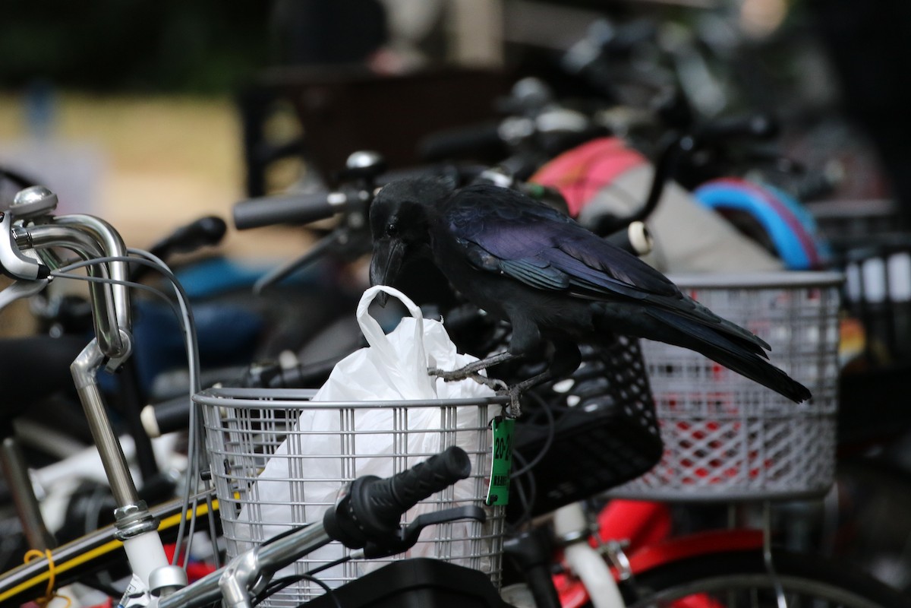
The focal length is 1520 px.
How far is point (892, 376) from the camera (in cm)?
233.6
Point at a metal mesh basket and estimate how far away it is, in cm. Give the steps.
Position in the image: (742, 410)
Edges: (698, 498), (808, 273)
Size in pixels = sqrt((808 - 698)^2 + (498 - 273)^2) = 250 px
Physical size: about 30.5 cm
Distance = focal length * physical size / size in pixels = 1520 * 30.5 / 250 = 185.4 cm
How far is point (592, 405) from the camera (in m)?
1.648
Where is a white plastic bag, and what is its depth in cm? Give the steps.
Position in the image: (373, 384)
Edges: (267, 537), (447, 334)
Size in pixels = sqrt((447 - 267)^2 + (537 - 334)^2) = 271 px
Physical size: about 24.8 cm
Distance = focal length * physical size / size in pixels = 1520 * 24.8 / 271 = 139.1 cm
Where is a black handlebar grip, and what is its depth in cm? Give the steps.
Position in the image: (392, 497)
Edges: (329, 533), (468, 455)
Size in pixels = sqrt((468 - 329)^2 + (533 - 455)^2) = 159 px
Physical size: about 13.1 cm
Distance = focal length * physical size / size in pixels = 1520 * 13.1 / 159 = 125.2 cm
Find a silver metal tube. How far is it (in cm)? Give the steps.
Position in the image: (102, 425)
Edges: (82, 352), (126, 505)
Size in pixels = sqrt((126 - 82)^2 + (505 - 352)^2) = 159 px
Physical size: about 15.5 cm
Distance = focal length * physical size / size in pixels = 1520 * 15.5 / 159 = 148.2 cm
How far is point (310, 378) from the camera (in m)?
1.688
